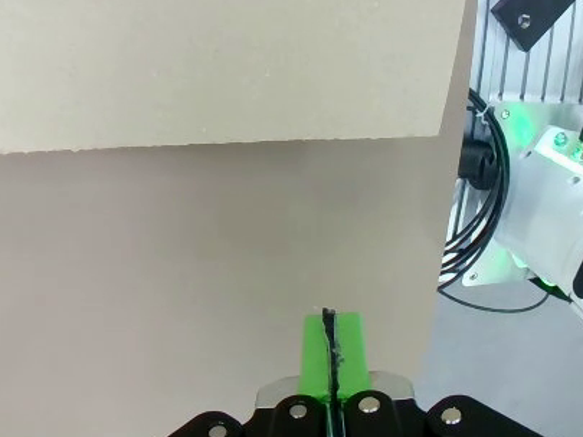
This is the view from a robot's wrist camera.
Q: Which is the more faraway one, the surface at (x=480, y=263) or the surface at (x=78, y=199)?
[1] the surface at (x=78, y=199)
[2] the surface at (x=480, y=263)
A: [2] the surface at (x=480, y=263)
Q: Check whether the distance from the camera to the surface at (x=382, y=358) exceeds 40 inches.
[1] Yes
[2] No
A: [2] No
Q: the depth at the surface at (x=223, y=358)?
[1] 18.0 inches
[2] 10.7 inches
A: [1] 18.0 inches
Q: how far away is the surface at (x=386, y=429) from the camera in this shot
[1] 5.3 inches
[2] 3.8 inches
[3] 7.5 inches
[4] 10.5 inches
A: [2] 3.8 inches
